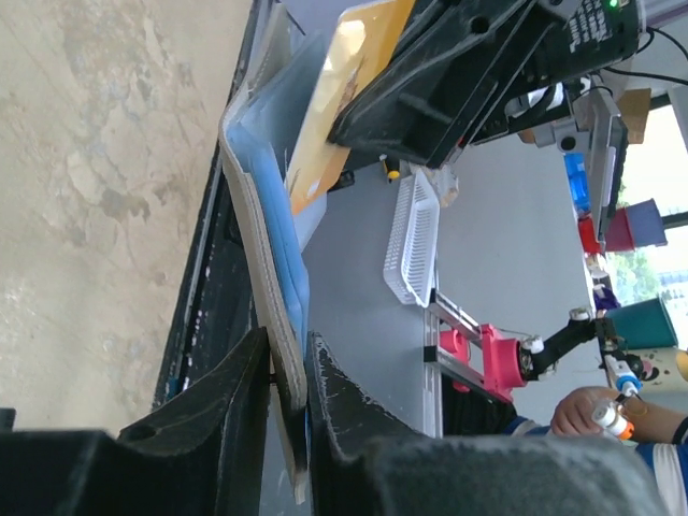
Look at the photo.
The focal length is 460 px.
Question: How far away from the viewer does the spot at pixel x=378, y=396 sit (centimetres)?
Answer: 68.4

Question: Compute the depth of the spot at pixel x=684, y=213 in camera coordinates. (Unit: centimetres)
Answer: 256.9

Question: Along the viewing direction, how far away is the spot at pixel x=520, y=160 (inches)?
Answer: 111.8

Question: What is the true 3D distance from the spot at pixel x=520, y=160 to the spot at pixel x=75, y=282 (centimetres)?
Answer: 286.4

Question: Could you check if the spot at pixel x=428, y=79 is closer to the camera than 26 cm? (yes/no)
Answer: yes

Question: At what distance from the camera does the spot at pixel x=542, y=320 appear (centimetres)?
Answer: 246.0

